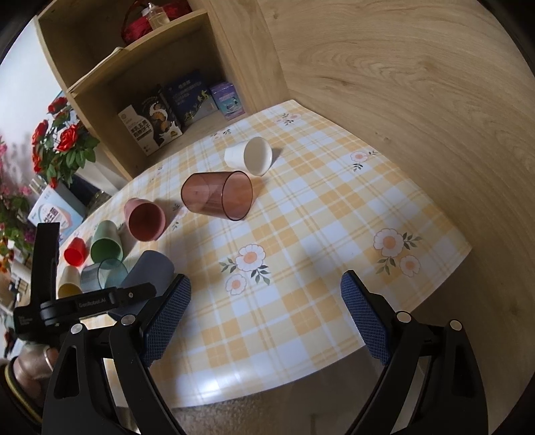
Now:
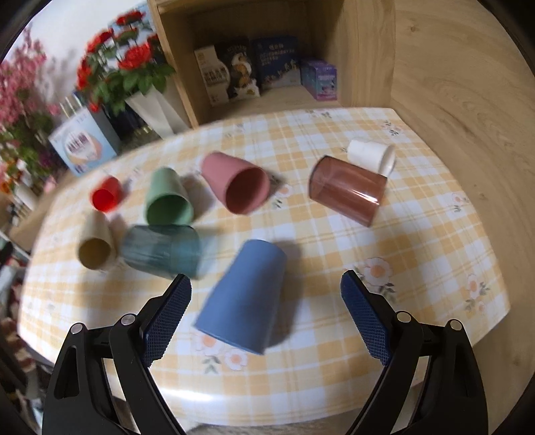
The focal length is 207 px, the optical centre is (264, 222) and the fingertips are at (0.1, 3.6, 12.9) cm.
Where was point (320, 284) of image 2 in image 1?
[199, 281]
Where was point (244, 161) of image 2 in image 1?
[142, 200]
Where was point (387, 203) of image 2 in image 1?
[264, 192]
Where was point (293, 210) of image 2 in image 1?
[185, 226]
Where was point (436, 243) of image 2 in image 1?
[323, 211]
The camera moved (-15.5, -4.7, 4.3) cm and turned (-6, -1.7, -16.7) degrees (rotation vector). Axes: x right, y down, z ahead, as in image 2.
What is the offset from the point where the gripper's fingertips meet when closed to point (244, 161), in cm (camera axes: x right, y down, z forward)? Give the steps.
In image 1: (142, 200)
Lens distortion: too large to triangulate
Depth ~ 26.4 cm
Right of the camera ~ -2.5 cm
Down from the camera ~ -8.0 cm
Offset = (right, down, depth) - fingertips = (-2.5, -8.0, 26.4) - (0.1, 3.6, 12.9) = (-2.6, -11.6, 13.5) cm
Between the fingers? no
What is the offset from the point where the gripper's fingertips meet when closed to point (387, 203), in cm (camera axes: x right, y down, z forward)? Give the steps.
In image 1: (264, 192)
Lens distortion: too large to triangulate
Depth ~ 26.9 cm
Right of the camera ~ 18.3 cm
Down from the camera ~ -2.9 cm
Offset = (right, down, depth) - fingertips = (18.3, -2.9, 26.9) - (0.1, 3.6, 12.9) = (18.2, -6.5, 14.0) cm
Between the fingers? no
